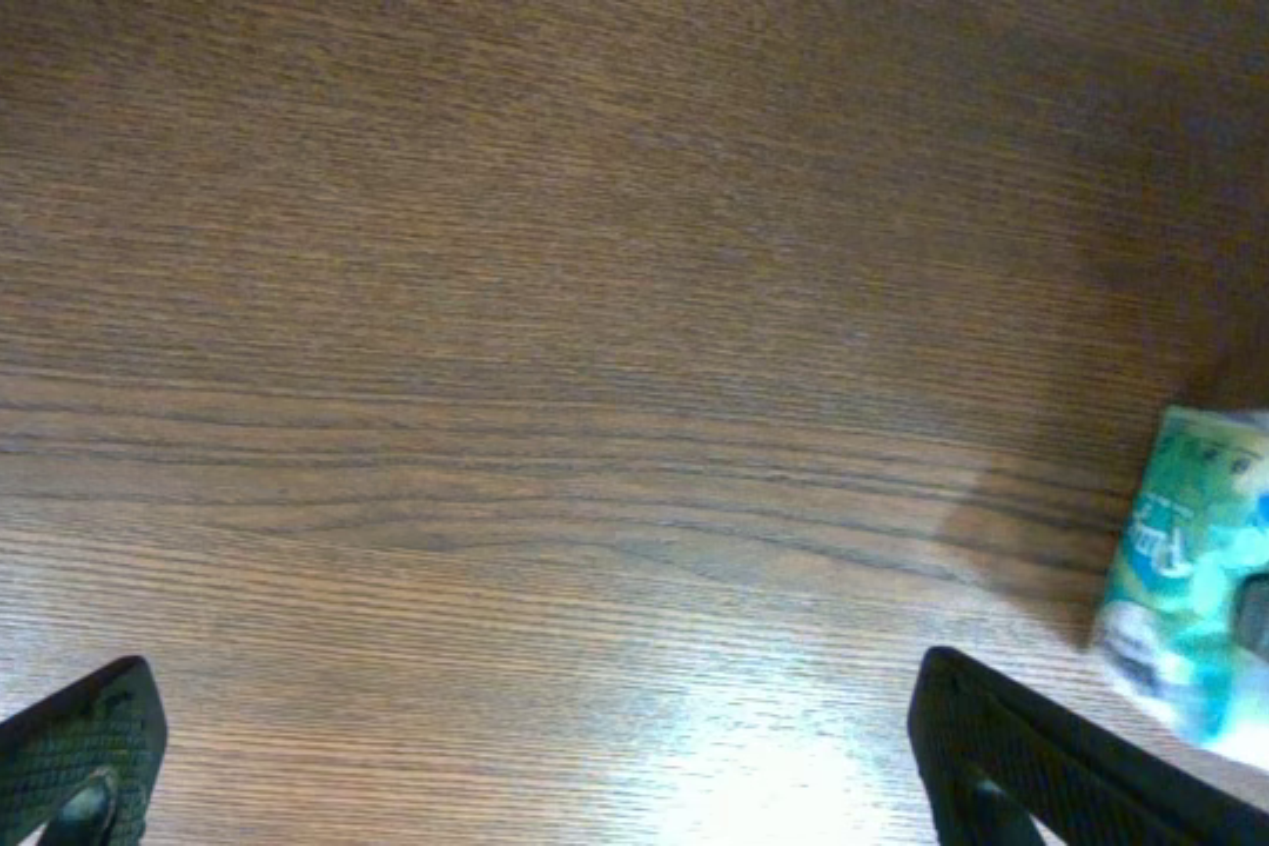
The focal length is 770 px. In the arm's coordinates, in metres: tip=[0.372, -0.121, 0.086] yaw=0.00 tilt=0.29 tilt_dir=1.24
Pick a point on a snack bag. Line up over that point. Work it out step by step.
Snack bag: at (1190, 654)
Going straight down, the gripper lands at: (502, 493)
Gap right in the picture ≈ 0.176 m
Gap up in the picture ≈ -0.041 m
Picture right, in the arm's axes = (cos(yaw), sin(yaw)) = (cos(0.00), sin(0.00)) = (1.000, 0.000)
Picture up, in the arm's axes = (-sin(yaw), cos(yaw)) = (0.000, 1.000)
Move = gap right · picture right + gap up · picture up = 0.176 · (1.000, 0.000) + (-0.041) · (0.000, 1.000) = (0.176, -0.041) m
Target = tip + move = (0.372, -0.121) + (0.176, -0.041) = (0.548, -0.162) m
Length of the move = √(0.176² + (-0.041)²) = 0.181 m
Lined up before the move (within 0.02 m)? 0.181 ≥ 0.02, so no
